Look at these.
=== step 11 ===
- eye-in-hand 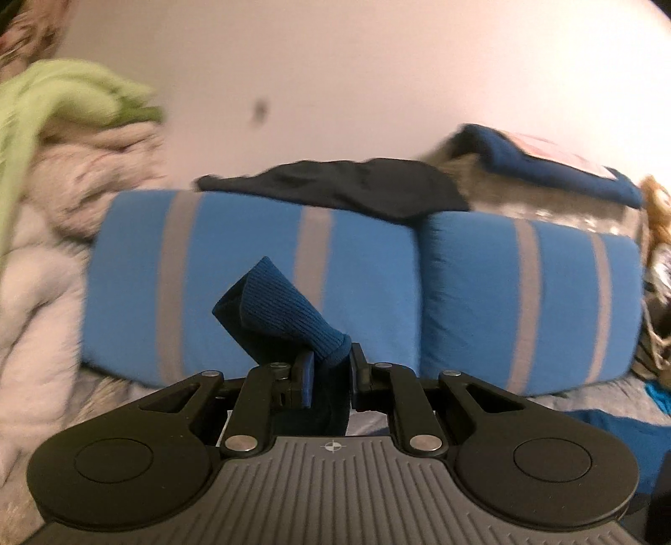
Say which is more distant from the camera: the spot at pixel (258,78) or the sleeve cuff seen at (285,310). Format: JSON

{"answer": "spot at pixel (258,78)"}

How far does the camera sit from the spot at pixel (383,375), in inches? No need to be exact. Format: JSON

{"answer_in": 4}

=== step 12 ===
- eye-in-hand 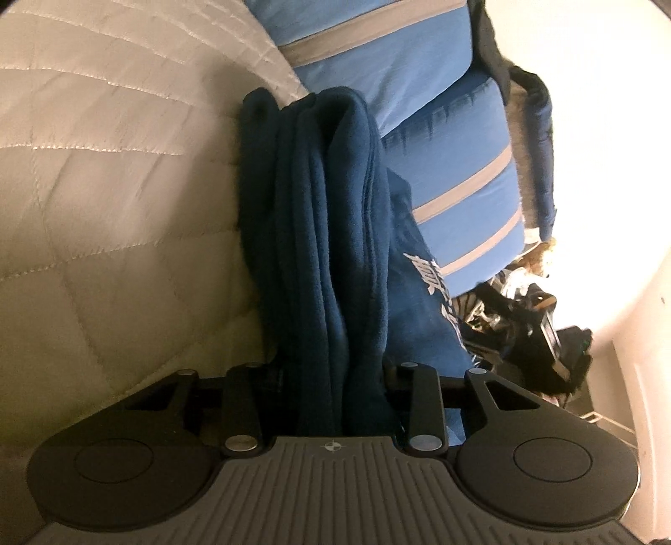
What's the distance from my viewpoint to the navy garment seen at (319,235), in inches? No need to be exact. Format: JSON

{"answer_in": 5}

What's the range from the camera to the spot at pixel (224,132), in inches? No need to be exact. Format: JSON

{"answer_in": 7}

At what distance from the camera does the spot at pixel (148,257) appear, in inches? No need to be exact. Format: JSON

{"answer_in": 4}

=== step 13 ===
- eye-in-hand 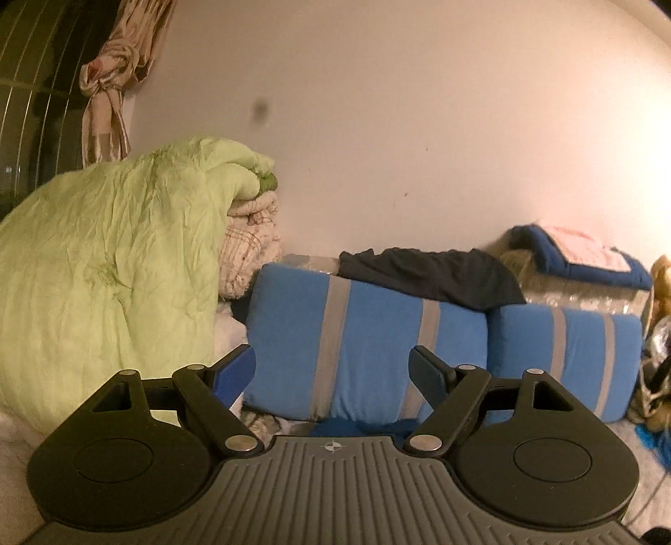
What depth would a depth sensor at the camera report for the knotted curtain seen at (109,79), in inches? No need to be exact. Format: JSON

{"answer_in": 27}

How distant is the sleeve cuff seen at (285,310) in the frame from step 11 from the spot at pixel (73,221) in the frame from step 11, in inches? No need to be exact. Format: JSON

{"answer_in": 19}

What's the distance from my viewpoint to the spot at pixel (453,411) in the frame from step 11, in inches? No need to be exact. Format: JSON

{"answer_in": 3}

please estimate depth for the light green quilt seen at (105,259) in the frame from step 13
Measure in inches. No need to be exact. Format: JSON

{"answer_in": 12}

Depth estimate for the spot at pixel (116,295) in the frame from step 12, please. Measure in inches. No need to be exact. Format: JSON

{"answer_in": 3}

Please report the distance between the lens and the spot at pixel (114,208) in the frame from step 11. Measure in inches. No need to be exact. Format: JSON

{"answer_in": 16}

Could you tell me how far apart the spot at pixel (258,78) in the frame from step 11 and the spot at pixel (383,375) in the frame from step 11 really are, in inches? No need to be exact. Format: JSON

{"answer_in": 32}

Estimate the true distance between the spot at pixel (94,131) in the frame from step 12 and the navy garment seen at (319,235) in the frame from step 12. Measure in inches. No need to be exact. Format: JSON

{"answer_in": 4}

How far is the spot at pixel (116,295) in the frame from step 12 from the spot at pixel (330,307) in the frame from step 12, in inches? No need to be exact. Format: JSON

{"answer_in": 3}

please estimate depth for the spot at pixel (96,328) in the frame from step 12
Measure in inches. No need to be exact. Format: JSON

{"answer_in": 3}

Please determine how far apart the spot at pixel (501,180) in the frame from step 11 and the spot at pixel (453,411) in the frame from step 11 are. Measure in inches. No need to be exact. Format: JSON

{"answer_in": 24}

